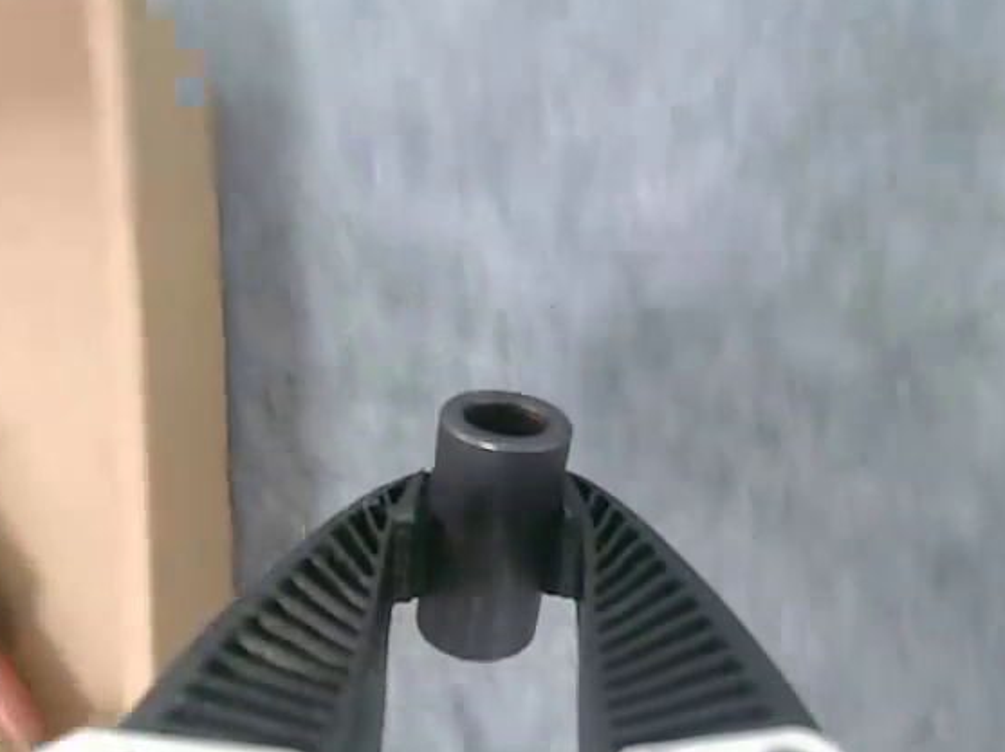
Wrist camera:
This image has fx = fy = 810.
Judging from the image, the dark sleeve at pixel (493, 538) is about 4.0 cm long.
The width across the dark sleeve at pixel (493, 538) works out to 1.8 cm.
